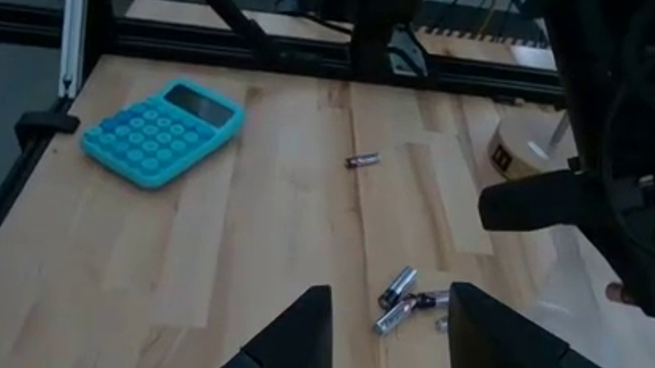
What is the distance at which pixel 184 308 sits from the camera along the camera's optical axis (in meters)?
0.422

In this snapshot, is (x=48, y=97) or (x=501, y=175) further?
(x=48, y=97)

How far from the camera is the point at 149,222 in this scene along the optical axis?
1.596ft

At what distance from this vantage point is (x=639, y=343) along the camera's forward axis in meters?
0.462

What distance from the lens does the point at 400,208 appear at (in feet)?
1.807

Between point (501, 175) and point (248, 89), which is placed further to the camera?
point (248, 89)

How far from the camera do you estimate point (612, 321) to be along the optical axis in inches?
18.76

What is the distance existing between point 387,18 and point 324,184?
0.264m

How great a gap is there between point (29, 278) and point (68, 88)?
0.912ft

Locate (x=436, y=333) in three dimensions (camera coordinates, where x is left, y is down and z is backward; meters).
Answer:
(-0.094, 0.129, -0.438)

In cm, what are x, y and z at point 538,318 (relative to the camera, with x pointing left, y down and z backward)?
(-19.4, 12.4, -46.7)

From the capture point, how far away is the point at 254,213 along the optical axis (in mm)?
515

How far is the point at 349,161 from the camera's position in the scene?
0.593 meters

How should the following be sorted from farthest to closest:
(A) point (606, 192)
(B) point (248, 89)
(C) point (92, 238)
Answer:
1. (B) point (248, 89)
2. (C) point (92, 238)
3. (A) point (606, 192)

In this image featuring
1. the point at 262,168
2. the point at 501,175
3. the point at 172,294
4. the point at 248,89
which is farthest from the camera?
the point at 248,89

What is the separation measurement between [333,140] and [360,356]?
28.7cm

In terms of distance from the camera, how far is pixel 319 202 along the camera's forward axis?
0.541 m

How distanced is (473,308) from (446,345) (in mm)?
368

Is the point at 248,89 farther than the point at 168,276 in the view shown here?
Yes

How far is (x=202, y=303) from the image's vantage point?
428mm

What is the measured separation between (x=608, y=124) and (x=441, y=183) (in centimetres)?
32.2

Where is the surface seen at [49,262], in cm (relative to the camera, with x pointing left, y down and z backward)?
(23.6, 6.7, -43.7)
